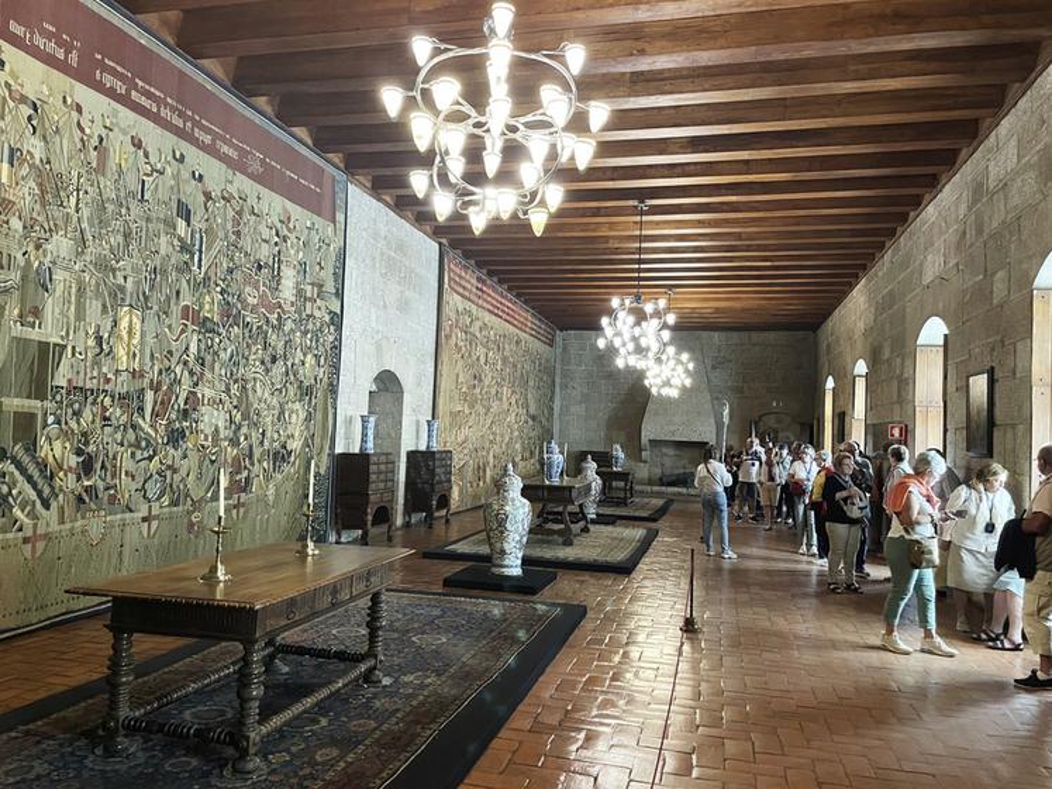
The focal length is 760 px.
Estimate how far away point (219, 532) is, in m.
3.107
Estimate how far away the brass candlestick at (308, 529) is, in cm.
377.9
